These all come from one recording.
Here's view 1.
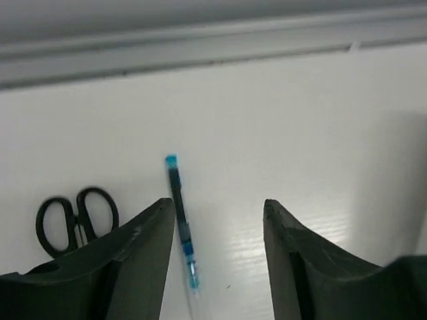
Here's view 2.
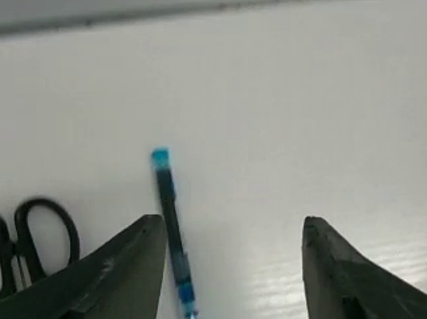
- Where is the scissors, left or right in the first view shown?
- left
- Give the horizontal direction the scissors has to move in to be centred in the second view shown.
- right
